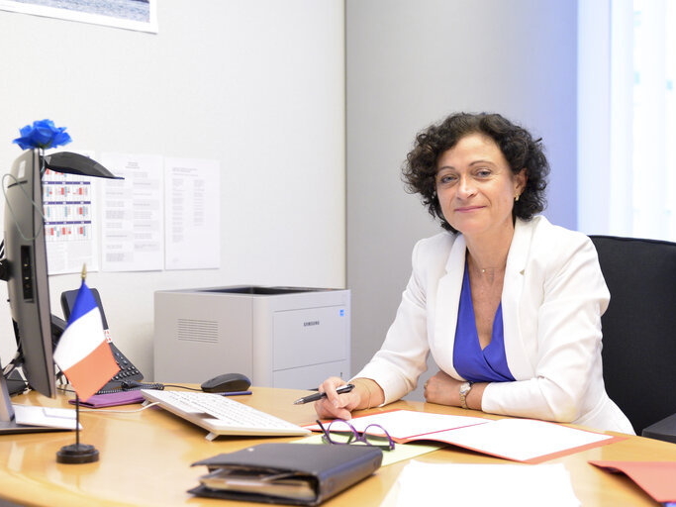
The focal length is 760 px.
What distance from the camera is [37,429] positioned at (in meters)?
1.33

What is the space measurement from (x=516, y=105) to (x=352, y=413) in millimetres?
1638

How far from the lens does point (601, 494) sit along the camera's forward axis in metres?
0.98

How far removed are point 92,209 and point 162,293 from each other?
35 centimetres

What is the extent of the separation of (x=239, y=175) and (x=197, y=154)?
7.5 inches

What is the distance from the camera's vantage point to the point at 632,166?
2.72 meters

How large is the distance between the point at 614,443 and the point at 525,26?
193cm

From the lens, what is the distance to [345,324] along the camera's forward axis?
2476mm

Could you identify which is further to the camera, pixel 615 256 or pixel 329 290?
pixel 329 290

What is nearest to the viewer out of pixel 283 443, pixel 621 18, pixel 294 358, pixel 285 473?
pixel 285 473

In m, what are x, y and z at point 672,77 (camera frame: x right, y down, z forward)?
(1.16, -0.61, 2.61)

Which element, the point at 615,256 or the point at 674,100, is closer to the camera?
the point at 615,256

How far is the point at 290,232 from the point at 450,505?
209 cm

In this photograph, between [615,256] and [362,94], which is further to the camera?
[362,94]

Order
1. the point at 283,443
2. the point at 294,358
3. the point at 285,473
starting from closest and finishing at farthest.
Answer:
the point at 285,473 → the point at 283,443 → the point at 294,358

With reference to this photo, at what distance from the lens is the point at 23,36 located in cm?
225

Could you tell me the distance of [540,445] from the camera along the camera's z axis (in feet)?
4.03

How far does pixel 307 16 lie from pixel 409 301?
1519 mm

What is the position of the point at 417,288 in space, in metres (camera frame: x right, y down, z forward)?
(0.20, 0.09, 1.95)

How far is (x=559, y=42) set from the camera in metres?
2.85

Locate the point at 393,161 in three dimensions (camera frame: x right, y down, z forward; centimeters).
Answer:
(22, -36, 299)

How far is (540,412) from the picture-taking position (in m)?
1.53

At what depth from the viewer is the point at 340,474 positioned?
944 mm
